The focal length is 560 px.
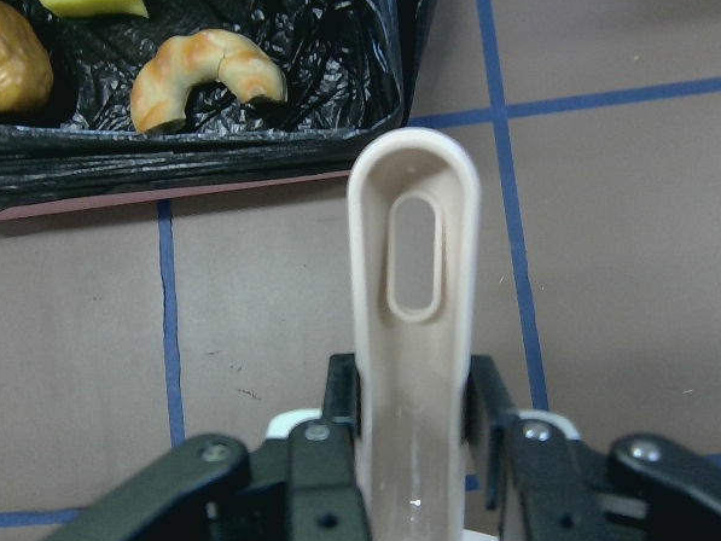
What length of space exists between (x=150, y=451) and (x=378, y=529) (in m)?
0.251

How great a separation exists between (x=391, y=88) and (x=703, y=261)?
0.750 ft

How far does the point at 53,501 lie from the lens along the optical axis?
14.63 inches

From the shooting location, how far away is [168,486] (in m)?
0.092

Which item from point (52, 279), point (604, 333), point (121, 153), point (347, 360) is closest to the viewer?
point (347, 360)

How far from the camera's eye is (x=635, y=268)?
358 mm

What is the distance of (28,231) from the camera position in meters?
0.402

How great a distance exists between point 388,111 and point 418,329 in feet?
0.740

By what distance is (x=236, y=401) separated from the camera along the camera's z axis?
0.368 meters

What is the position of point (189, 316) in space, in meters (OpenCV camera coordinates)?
(-0.116, 0.031, 0.379)

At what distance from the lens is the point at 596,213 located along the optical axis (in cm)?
36.5

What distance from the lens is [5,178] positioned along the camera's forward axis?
308 millimetres

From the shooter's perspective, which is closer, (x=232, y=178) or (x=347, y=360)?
(x=347, y=360)

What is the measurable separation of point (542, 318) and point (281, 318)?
0.170 metres

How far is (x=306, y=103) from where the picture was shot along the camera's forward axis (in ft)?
1.197

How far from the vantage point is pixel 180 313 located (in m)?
0.381

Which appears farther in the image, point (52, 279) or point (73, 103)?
point (52, 279)

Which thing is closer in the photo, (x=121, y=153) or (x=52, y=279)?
(x=121, y=153)

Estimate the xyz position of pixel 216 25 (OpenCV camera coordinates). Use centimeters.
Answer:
(-9.4, -16.1, 36.5)

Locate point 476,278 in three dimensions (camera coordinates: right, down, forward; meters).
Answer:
(0.076, 0.005, 0.365)

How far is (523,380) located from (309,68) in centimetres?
24.4

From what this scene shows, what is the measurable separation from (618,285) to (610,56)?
0.161 meters

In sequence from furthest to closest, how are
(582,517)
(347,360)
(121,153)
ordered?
(121,153) > (347,360) > (582,517)
